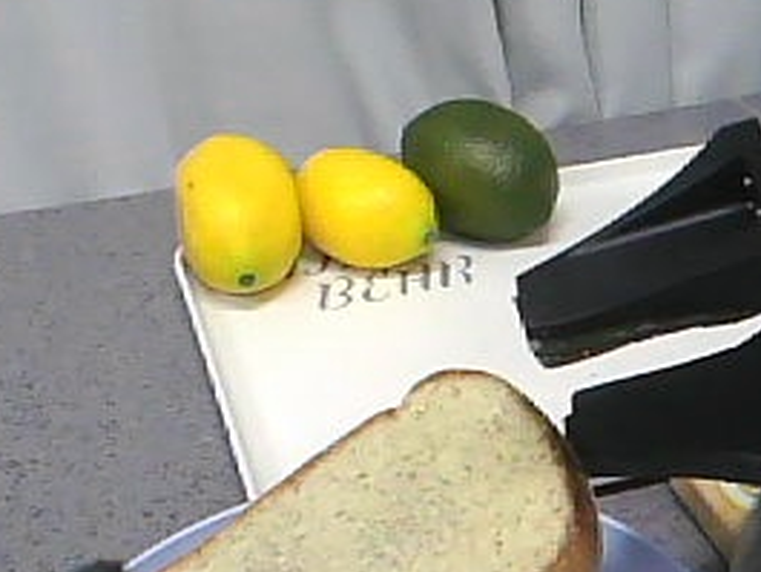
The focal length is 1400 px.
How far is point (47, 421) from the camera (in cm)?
60.5
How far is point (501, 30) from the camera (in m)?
0.821
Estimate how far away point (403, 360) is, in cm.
63.3
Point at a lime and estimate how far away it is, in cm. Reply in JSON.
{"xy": [481, 156], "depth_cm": 69.1}
